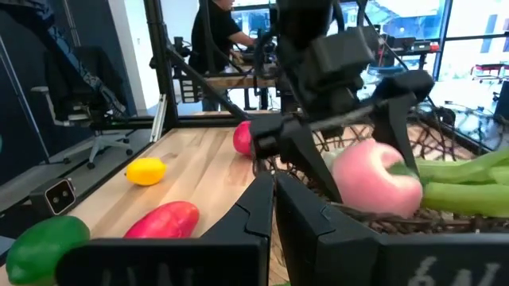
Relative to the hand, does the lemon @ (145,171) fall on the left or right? left
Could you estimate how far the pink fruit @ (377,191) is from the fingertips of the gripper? 5.2 in
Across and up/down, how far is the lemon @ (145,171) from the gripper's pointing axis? left 8.1 in, down 6.1 in
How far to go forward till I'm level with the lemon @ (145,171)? 12.7 in
